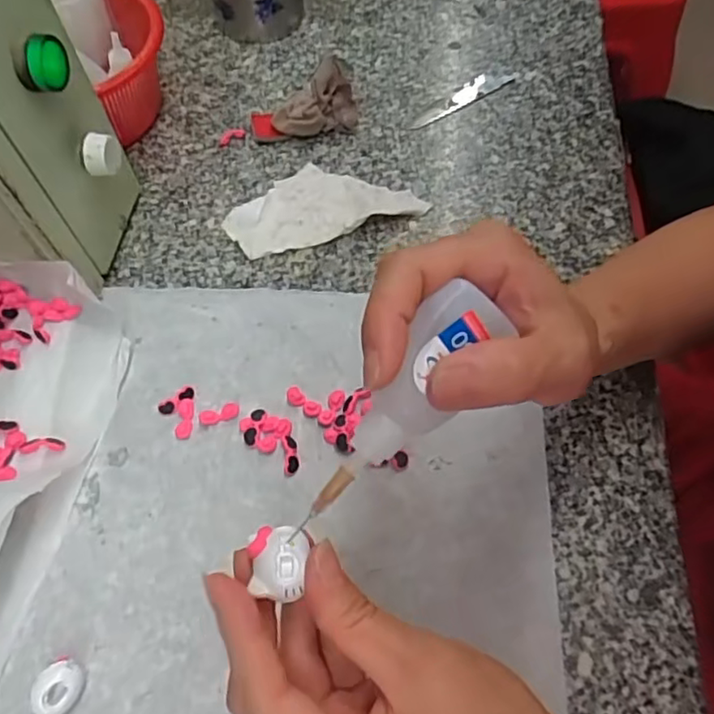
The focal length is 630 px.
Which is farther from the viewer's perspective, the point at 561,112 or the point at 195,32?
the point at 195,32

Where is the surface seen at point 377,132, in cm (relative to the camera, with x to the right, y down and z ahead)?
(1.7, -18.0, 50.1)

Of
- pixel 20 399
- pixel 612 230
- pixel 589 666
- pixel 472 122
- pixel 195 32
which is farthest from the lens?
pixel 195 32

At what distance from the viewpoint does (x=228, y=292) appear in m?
0.42

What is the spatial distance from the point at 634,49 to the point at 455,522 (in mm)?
1043

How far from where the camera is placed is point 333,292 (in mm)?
426

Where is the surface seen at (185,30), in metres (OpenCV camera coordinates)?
(-0.160, -0.305, 0.582)

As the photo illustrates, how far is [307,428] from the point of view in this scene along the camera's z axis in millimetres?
380

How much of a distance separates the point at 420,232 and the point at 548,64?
0.22 m

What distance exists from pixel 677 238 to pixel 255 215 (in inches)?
11.09

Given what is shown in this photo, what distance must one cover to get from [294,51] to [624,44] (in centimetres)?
76.8

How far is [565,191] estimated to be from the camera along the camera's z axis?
0.46 meters

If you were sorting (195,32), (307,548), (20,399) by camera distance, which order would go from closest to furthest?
(307,548) → (20,399) → (195,32)

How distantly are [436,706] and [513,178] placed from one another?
38.1 centimetres

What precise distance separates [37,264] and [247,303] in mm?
129

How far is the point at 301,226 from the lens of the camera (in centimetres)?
45.1

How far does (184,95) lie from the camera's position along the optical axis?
53.6 cm

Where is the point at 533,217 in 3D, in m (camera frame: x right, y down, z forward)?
(0.128, -0.101, 0.452)

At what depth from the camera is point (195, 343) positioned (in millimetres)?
412

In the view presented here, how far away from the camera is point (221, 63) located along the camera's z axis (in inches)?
21.87

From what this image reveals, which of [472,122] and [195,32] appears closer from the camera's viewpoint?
[472,122]

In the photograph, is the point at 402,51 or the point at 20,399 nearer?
the point at 20,399

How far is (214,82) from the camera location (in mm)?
542
